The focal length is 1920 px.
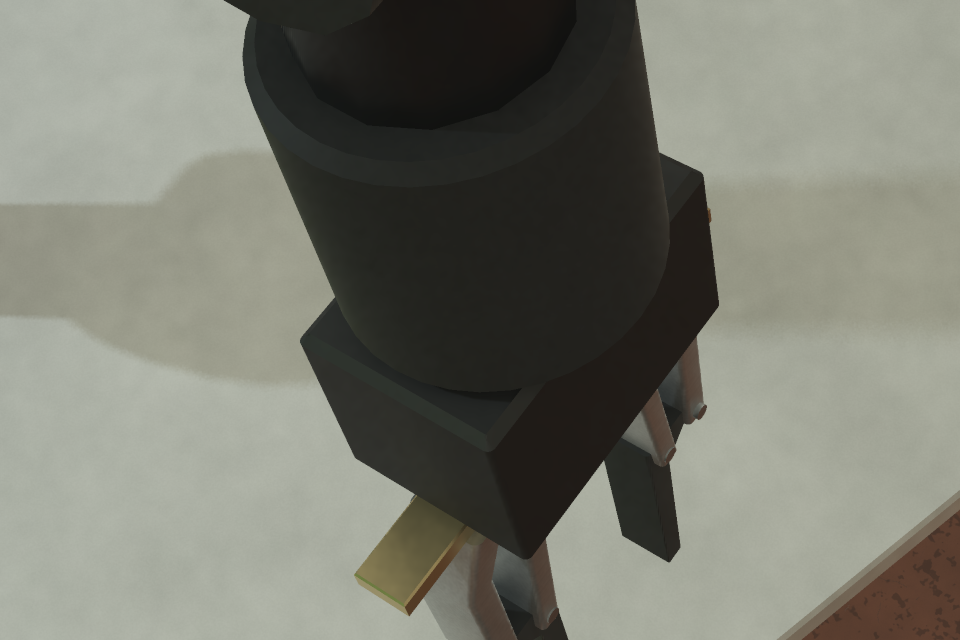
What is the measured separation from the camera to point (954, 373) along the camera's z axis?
79.2 cm

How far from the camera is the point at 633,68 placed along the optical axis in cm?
33.2

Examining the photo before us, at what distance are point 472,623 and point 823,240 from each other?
411mm

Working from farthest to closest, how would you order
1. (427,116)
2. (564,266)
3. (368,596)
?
(368,596) → (564,266) → (427,116)

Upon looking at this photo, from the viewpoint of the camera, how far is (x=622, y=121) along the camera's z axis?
1.096 ft

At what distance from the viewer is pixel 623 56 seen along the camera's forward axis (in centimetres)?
32.6

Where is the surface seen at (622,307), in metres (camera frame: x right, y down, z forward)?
(0.027, -0.002, 0.371)

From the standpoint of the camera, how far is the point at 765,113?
0.853m

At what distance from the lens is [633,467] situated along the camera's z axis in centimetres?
51.0

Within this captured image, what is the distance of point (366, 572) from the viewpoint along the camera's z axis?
1.390 feet

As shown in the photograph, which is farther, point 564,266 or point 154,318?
point 154,318

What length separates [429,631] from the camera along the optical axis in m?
0.748

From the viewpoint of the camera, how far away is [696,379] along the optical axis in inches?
19.54

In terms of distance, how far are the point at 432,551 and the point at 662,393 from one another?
0.339 ft

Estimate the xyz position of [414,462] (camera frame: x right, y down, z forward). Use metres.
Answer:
(-0.014, 0.030, 0.410)

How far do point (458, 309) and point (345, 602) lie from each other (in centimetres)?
42.2

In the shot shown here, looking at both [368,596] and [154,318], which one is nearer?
[368,596]

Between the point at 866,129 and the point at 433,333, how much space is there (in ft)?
1.728

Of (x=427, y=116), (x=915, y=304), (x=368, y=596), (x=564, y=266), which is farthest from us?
(x=915, y=304)

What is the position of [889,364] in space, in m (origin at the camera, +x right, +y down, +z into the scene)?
(0.169, 0.018, 0.795)

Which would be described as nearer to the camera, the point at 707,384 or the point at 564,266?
the point at 564,266

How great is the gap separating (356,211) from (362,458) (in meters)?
0.114

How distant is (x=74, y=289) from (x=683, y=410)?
15.46 inches
